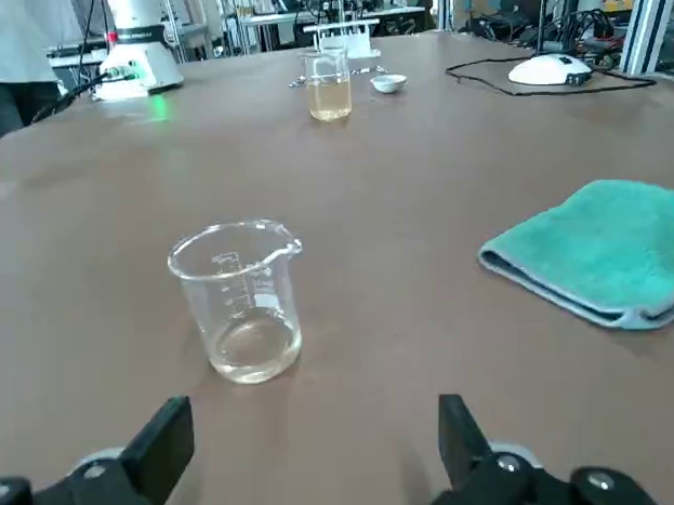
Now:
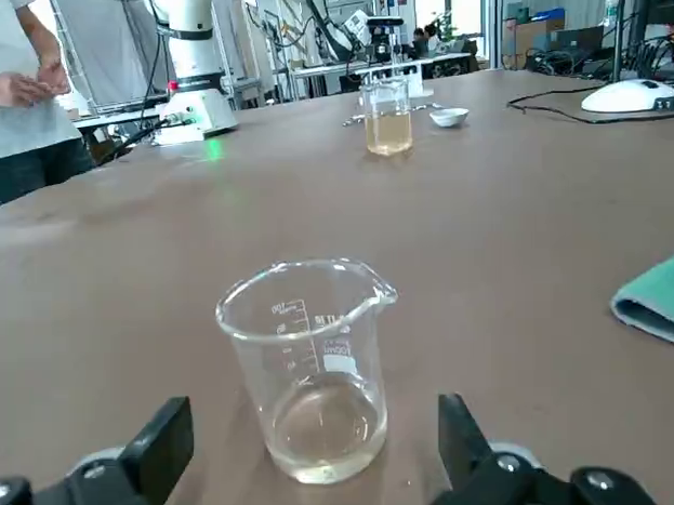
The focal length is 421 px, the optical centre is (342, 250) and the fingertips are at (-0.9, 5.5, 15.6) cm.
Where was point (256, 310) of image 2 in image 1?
[200, 260]
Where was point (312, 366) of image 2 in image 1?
[245, 302]
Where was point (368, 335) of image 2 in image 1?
[284, 277]
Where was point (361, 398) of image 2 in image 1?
[283, 325]
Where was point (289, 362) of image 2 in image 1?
[227, 299]
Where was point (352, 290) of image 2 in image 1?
[270, 244]
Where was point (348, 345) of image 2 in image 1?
[272, 286]
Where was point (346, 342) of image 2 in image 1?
[270, 283]
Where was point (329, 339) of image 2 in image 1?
[257, 280]
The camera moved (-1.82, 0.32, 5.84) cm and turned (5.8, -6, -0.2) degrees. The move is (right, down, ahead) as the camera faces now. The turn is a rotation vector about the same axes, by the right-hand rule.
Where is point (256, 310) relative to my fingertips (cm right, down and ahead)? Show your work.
Match in image 1: (200, 260)
Lens distortion: small, but there's too little parallax to triangulate reliably
Depth by eye ≈ 17.7 cm
Right of the camera = (x - centre x) · depth / focal length = (256 - 342) · 17.7 / 421 = -3.6 cm
Down from the camera = (y - centre y) · depth / focal length = (310 - 250) · 17.7 / 421 = 2.5 cm
From the fingertips = (right, down, depth) - fingertips = (-3.6, 2.5, 17.7) - (-0.9, 5.5, 15.6) = (-2.7, -3.0, 2.1) cm
If I closed now, would that point be between the fingertips? no
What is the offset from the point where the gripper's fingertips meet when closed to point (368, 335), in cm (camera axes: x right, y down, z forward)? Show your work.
Match in image 1: (284, 277)
Lens distortion: small
Corrected for the turn = (284, 277) rotated by (-5.8, 6, 0.2) degrees = (328, 320)
Disparity in x = 328 - 368 = -40 px
Pixels from centre = 328 - 342 = -14 px
Depth = (focal length · move right - pixels from centre · move ahead) / disparity = (421 · (-1.82) - (-14) · 5.84) / (-40) = (-766.22 - (-81.76)) / (-40) = -684.46 / (-40) = 17.1 cm
Right of the camera = (x - centre x) · depth / focal length = (368 - 342) · 17.1 / 421 = 1.1 cm
Down from the camera = (y - centre y) · depth / focal length = (335 - 250) · 17.1 / 421 = 3.5 cm
From the fingertips = (right, down, depth) - fingertips = (1.1, 3.5, 17.1) - (-0.9, 5.5, 15.6) = (2.0, -2.0, 1.5) cm
If I closed now, would that point be between the fingertips? no
